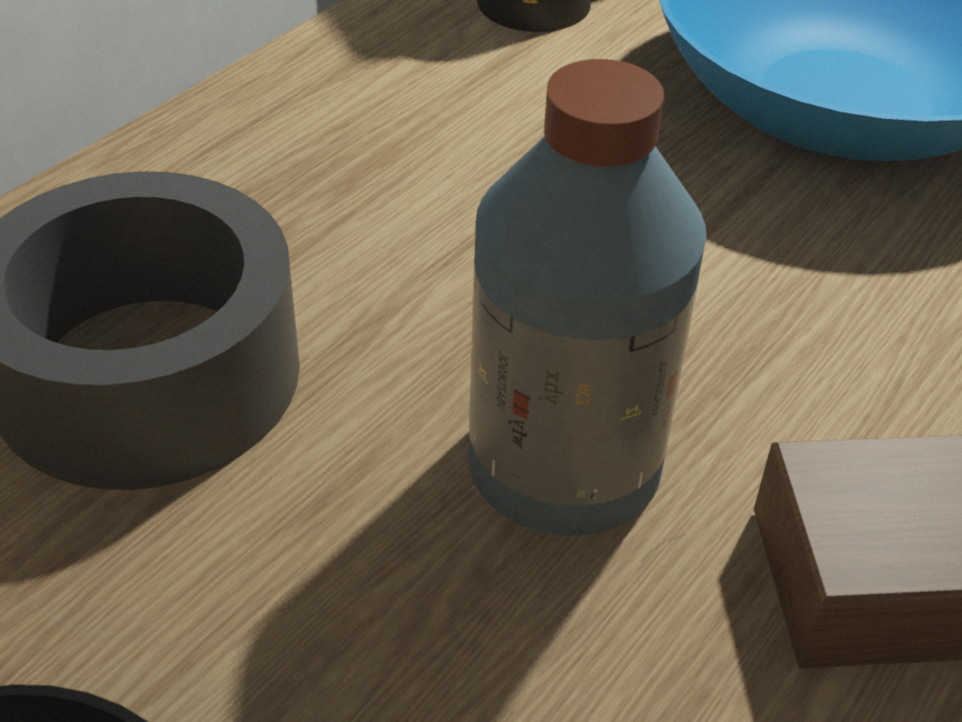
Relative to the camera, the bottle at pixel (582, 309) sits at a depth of 34.6 centimetres.
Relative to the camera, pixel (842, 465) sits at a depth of 39.0 centimetres.
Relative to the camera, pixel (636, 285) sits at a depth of 34.5 centimetres.
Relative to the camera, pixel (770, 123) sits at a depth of 52.7 centimetres.
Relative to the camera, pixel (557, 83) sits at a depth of 33.8 centimetres.
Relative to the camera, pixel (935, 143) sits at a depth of 51.1 centimetres.
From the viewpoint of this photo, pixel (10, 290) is 42.8 centimetres away.
